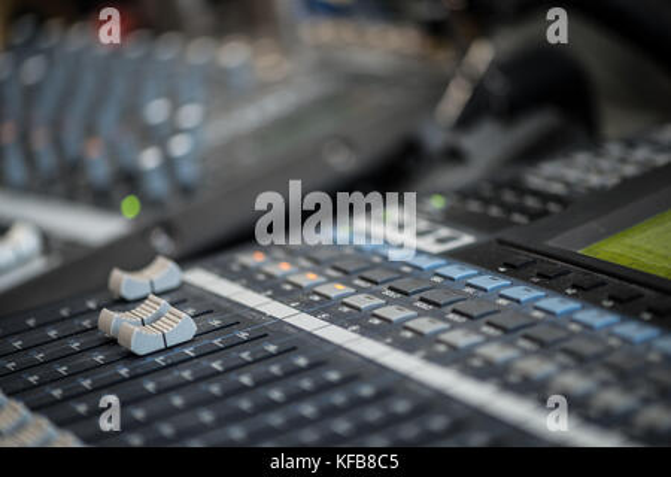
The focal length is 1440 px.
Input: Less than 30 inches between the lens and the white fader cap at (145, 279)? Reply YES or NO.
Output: YES
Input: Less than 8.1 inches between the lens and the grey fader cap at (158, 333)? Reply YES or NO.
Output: NO
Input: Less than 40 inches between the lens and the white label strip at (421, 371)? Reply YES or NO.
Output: YES
